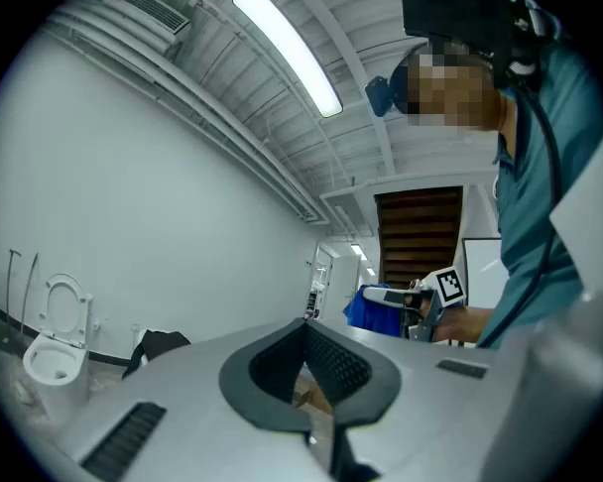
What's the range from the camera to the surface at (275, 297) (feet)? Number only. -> 7.1
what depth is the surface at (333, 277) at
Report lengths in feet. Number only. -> 11.2
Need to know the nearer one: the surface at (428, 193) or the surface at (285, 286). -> surface at (428, 193)
